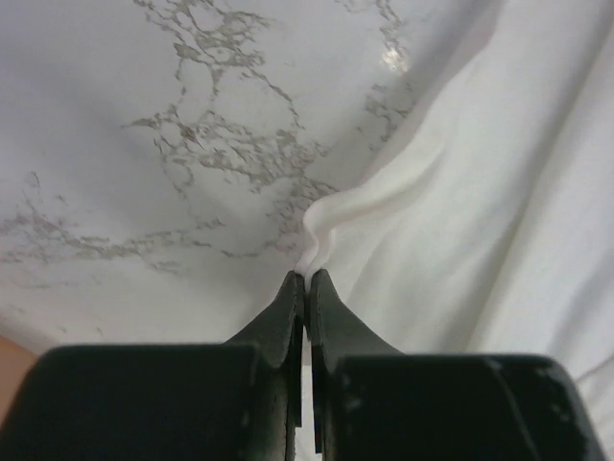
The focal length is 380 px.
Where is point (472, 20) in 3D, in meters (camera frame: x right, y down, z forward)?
(0.064, -0.085, 0.149)

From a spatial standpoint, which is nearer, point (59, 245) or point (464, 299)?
point (59, 245)

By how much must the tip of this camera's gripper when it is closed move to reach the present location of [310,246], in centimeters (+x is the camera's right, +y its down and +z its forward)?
(0.1, -1.2, 1.2)

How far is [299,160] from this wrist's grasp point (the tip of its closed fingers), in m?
0.051

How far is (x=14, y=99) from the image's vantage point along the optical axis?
0.139 meters

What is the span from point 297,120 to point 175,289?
0.096 m

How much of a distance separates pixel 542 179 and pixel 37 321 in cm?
24.8

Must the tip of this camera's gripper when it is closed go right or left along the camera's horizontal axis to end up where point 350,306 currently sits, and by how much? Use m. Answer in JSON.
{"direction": "right", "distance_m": 0.021}

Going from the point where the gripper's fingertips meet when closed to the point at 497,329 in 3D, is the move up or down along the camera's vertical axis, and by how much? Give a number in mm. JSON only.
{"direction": "down", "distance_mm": 36}

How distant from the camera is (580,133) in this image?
0.172m

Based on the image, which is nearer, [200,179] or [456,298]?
[200,179]

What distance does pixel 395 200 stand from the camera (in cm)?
17.0

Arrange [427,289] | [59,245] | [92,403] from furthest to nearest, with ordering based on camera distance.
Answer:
1. [427,289]
2. [59,245]
3. [92,403]

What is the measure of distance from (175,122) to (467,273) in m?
0.157

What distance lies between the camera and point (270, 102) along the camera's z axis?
0.151 metres

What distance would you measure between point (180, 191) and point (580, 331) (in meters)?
0.229

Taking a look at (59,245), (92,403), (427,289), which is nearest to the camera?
(92,403)

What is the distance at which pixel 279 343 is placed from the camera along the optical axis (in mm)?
78

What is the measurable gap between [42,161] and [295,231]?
10.6cm

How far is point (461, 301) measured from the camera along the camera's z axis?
201 mm

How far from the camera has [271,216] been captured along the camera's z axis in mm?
169

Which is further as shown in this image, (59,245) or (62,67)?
(59,245)

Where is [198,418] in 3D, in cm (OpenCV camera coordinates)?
(-0.9, 1.5, 3.0)

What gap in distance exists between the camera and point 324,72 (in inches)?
5.88

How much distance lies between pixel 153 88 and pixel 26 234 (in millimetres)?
83

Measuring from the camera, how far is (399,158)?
0.532 ft

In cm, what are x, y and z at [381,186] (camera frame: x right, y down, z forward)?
(3.0, -2.0, 16.5)
